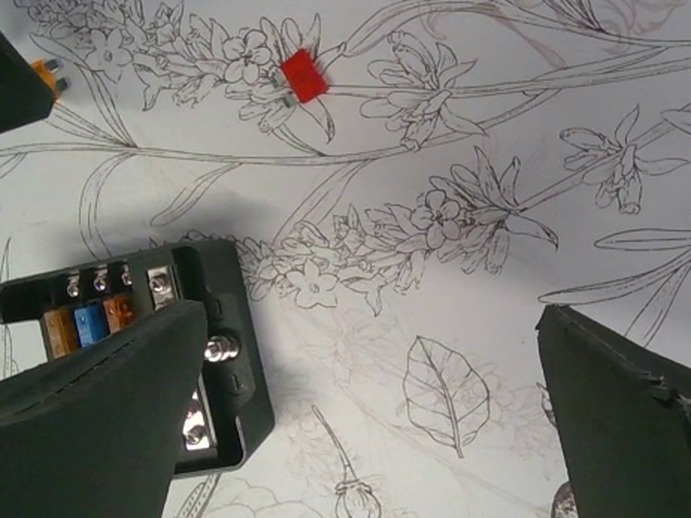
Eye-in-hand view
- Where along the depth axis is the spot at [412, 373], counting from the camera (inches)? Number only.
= 9.2
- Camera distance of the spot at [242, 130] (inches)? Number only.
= 9.5
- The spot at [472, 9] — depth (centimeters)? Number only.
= 21.9
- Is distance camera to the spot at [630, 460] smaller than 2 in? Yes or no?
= No.
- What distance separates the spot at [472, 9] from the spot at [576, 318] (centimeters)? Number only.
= 14.1
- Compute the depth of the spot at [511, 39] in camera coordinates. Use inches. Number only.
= 8.5
